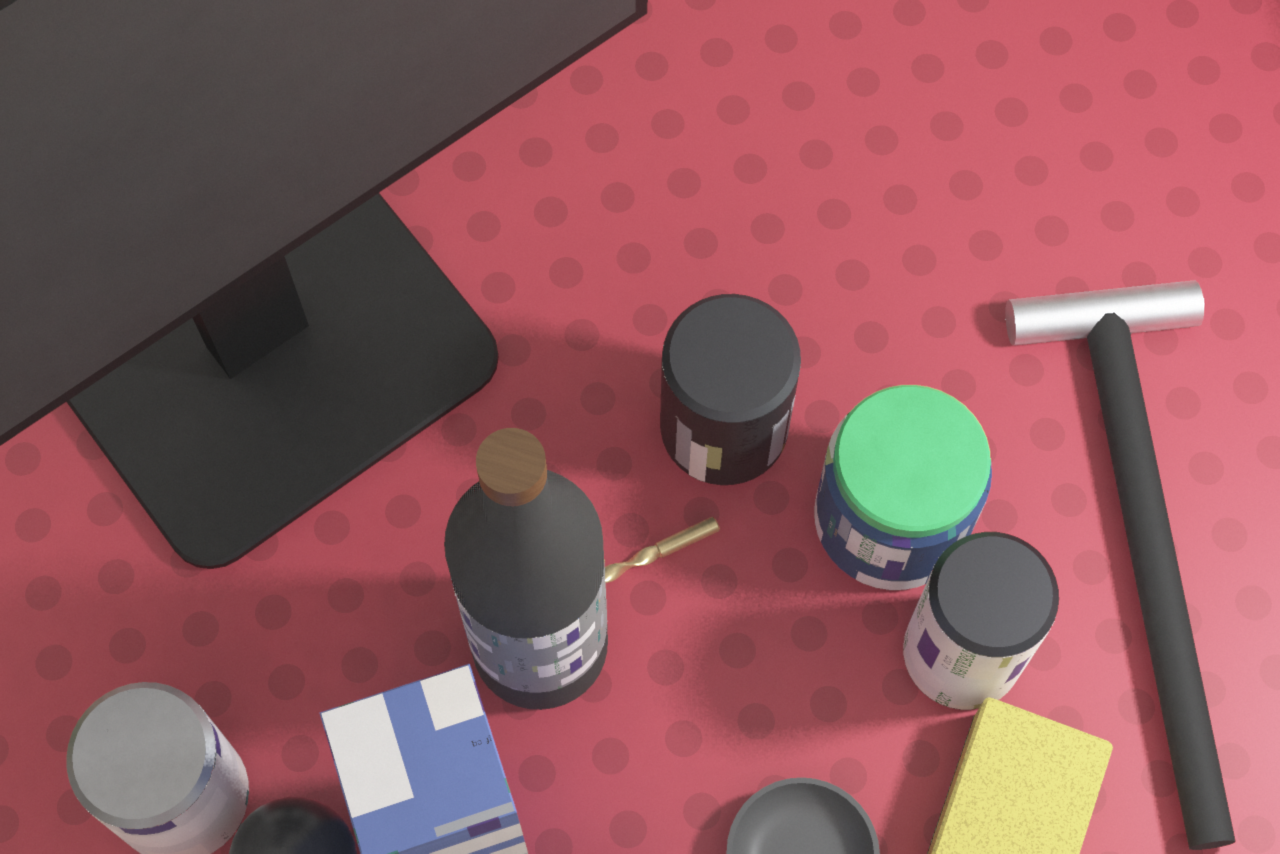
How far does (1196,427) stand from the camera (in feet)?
4.178

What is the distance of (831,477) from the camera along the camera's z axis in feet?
3.841

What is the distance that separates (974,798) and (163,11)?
575 mm

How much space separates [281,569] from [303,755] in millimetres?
108

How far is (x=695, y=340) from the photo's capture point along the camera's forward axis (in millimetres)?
1173

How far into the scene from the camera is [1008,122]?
1343 millimetres

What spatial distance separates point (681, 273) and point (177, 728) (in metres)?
0.408

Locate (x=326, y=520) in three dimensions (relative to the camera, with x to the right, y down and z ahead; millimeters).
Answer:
(-178, 53, 1253)

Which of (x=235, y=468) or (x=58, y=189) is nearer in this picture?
(x=58, y=189)

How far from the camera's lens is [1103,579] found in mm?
1241

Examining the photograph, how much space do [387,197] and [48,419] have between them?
0.780ft

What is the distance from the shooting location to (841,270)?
4.291 ft

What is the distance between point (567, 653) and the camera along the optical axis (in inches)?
44.10

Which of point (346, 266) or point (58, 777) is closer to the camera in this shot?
point (58, 777)

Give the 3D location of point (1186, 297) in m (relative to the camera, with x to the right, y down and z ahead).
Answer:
(0.315, -0.075, 1.273)

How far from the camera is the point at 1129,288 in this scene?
128.0cm

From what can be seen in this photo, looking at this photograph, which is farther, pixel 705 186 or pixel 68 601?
pixel 705 186
